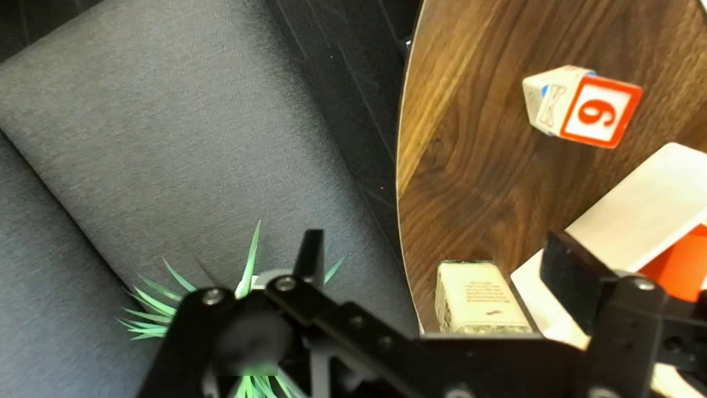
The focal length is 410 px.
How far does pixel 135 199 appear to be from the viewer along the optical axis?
0.97m

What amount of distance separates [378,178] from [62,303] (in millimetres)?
921

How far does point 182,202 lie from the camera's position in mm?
968

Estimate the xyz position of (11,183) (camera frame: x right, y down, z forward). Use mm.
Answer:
(-776, -38, 913)

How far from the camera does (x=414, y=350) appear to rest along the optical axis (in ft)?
0.27

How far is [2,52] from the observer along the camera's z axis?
1.26m

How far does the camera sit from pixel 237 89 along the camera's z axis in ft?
2.88

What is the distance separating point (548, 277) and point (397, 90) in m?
1.17

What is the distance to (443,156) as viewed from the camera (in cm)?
26.2

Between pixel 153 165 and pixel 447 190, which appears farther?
pixel 153 165

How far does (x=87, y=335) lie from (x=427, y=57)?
1054 millimetres

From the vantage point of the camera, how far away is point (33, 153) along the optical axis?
3.098ft

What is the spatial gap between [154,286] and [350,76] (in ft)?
2.61

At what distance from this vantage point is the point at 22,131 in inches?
36.55

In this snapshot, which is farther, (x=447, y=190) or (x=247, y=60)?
(x=247, y=60)

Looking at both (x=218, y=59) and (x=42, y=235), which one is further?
(x=42, y=235)

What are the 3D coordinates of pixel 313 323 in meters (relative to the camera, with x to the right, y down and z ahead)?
(-0.010, 0.028, 0.092)
